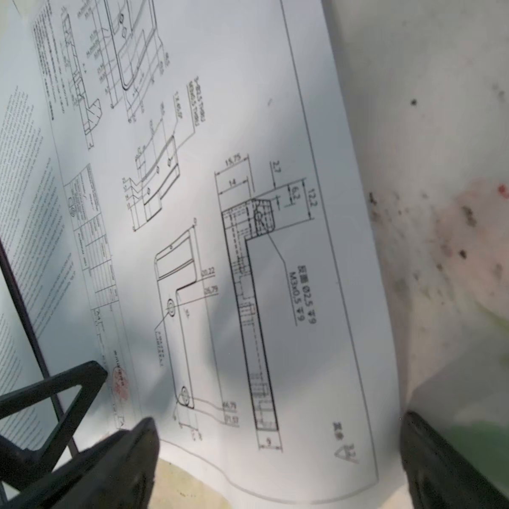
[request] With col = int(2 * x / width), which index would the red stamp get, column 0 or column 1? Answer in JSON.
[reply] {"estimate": "column 0"}
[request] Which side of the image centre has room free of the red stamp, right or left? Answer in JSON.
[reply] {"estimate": "right"}
